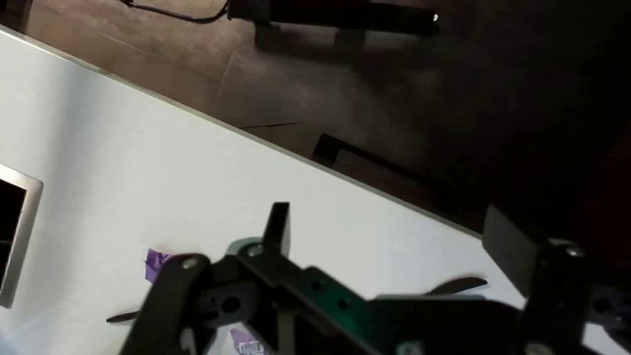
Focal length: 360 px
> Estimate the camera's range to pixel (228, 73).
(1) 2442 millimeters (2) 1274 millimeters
2
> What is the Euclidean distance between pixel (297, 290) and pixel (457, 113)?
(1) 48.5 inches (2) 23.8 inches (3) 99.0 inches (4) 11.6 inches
1
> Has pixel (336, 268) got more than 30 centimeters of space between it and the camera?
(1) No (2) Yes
2
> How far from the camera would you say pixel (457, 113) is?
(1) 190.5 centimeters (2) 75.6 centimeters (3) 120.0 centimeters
3
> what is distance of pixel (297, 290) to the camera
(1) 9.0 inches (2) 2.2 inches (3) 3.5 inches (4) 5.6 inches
3
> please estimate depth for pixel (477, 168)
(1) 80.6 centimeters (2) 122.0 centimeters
2
